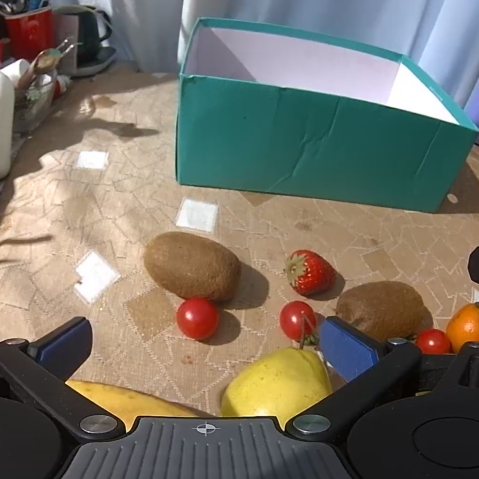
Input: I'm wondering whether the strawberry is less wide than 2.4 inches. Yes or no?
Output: yes
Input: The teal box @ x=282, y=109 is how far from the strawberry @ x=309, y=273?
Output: about 5.1 inches
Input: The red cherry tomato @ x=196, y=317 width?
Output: about 1.0 inches
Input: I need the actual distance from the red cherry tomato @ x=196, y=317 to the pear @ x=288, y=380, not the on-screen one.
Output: about 3.0 inches
